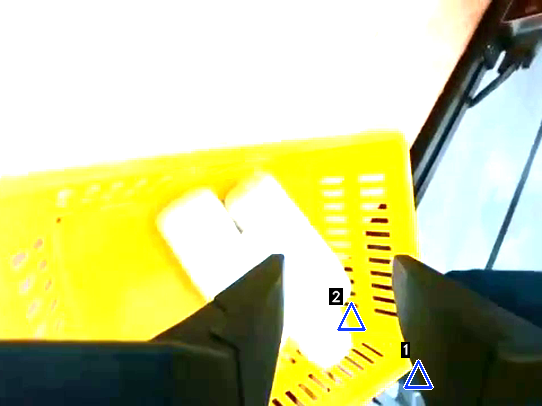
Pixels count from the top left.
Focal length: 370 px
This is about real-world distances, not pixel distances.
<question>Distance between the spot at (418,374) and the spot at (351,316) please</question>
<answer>12.3 cm</answer>
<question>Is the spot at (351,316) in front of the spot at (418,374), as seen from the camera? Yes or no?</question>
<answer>no</answer>
